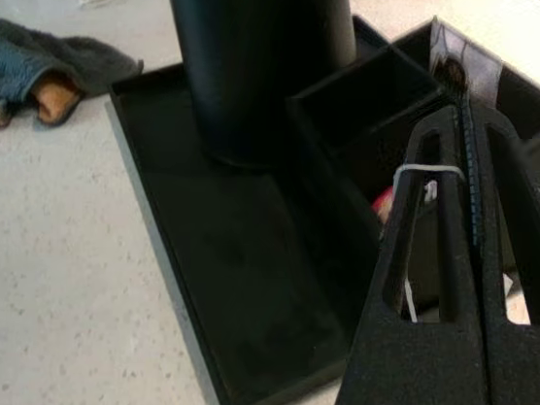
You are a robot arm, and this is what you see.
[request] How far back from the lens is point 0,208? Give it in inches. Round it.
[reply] 20
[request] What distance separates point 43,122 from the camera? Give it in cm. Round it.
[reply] 58
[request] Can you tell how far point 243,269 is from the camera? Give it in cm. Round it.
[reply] 40
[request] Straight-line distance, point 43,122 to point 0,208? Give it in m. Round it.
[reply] 0.11
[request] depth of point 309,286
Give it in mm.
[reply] 380
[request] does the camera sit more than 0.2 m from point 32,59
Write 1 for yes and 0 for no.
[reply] 1
